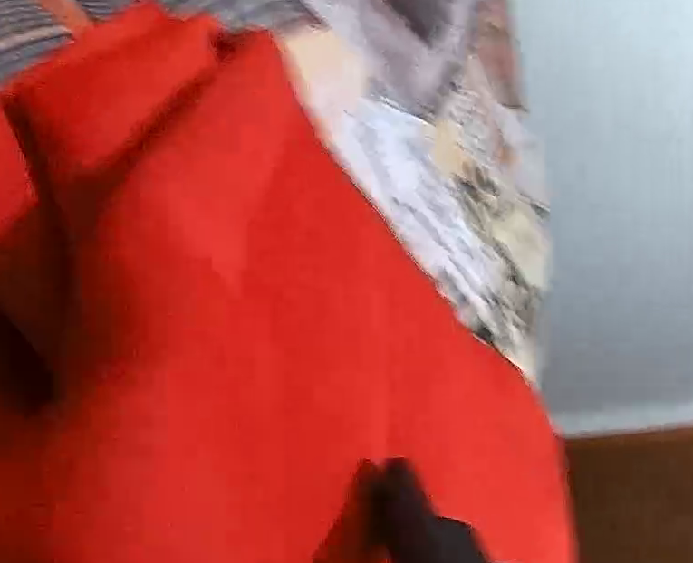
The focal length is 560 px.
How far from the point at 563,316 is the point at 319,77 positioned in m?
1.727

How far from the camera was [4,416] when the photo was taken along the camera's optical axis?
68 millimetres

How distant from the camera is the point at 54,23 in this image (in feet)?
0.374

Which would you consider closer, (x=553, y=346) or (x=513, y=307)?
(x=513, y=307)

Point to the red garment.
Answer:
(184, 473)

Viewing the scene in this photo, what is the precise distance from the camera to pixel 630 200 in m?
1.414

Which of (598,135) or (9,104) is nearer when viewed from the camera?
(9,104)

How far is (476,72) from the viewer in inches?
19.65

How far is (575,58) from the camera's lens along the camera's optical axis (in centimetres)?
118.6

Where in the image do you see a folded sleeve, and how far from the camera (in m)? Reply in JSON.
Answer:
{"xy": [39, 175], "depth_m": 0.080}

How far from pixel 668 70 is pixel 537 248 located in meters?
1.000

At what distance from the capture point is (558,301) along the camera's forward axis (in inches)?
68.07

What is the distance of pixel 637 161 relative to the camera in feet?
4.354

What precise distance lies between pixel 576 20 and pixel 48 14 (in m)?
1.304

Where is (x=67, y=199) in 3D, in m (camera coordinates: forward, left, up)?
(0.080, 0.044, 0.014)

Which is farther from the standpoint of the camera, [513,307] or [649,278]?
[649,278]

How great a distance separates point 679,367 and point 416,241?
2.023 metres

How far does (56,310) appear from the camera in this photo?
2.95 inches

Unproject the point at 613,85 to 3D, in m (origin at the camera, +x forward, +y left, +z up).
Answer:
(1.206, -0.677, 0.490)
